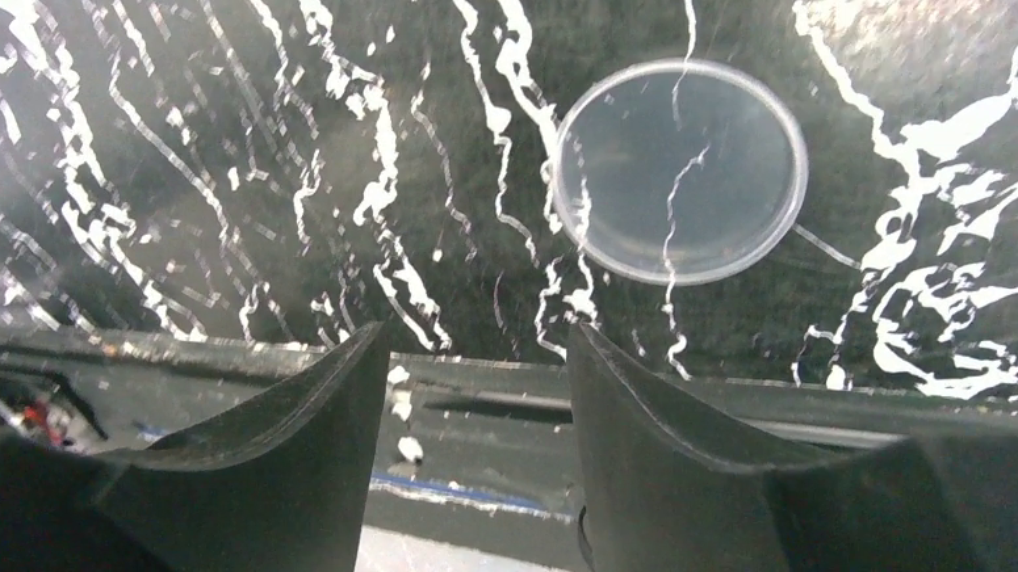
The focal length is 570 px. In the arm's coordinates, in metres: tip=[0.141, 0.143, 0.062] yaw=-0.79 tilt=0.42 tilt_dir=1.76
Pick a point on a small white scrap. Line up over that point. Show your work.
Small white scrap: pixel (410, 448)
Spot straight below the gripper: (533, 236)
Error right in the picture ≈ -0.060 m
Error up in the picture ≈ -0.149 m
Picture right, in the arm's axes = (cos(yaw), sin(yaw)) = (cos(-0.79), sin(-0.79)) = (0.704, -0.710)
Picture up, in the arm's axes = (-sin(yaw), cos(yaw)) = (0.710, 0.704)
Move = error right * picture right + error up * picture up = -0.060 * (0.704, -0.710) + (-0.149) * (0.710, 0.704) = (-0.148, -0.062) m
Goal = tip + move = (0.141, 0.143) + (-0.148, -0.062) = (-0.007, 0.081) m
Length of the move = sqrt((-0.148)^2 + (-0.062)^2) = 0.160 m
Lined up to begin with (within 0.02 m)? 0.160 >= 0.02, so no
